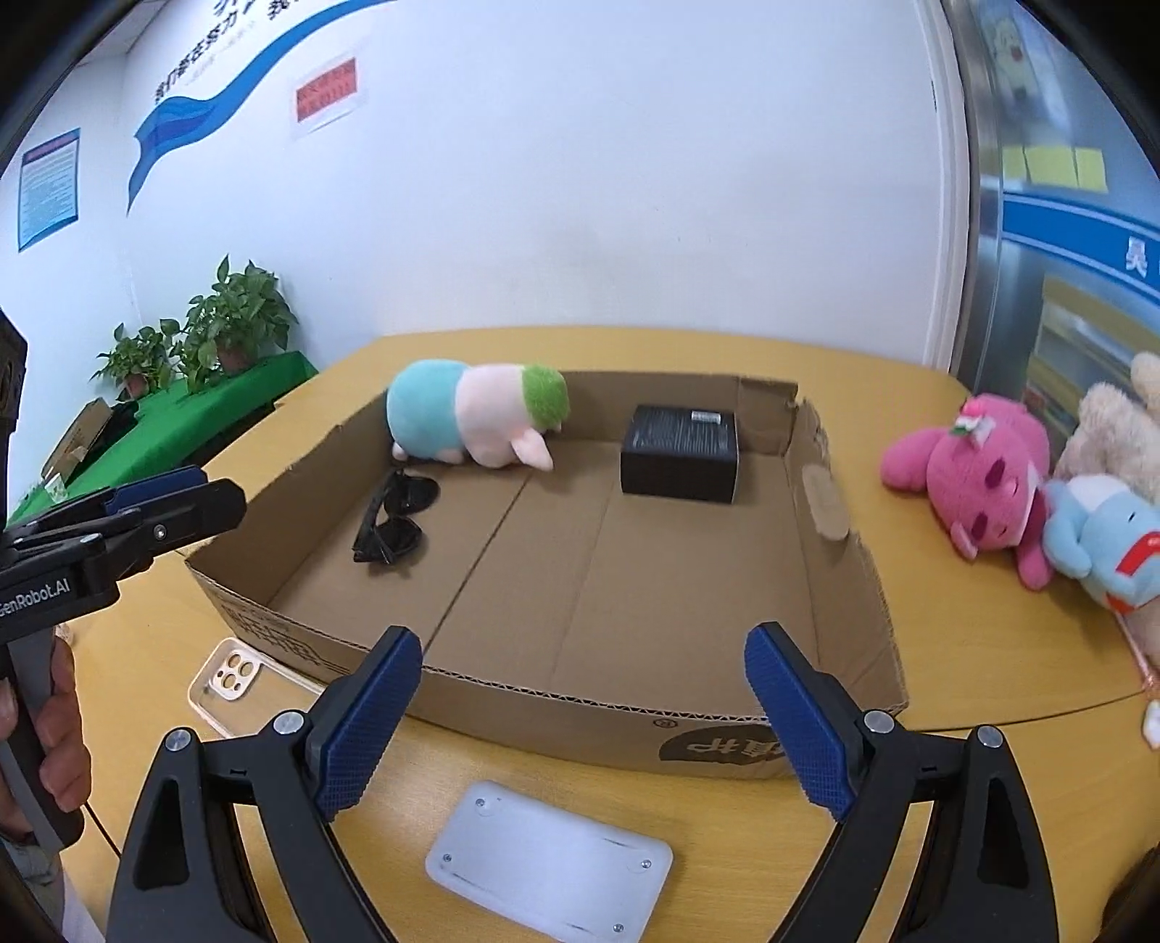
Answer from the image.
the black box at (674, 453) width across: 9.7 centimeters
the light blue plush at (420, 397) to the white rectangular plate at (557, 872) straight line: 38.6 centimeters
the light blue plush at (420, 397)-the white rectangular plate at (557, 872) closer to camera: the white rectangular plate
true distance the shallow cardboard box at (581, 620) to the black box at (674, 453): 15.5 centimeters
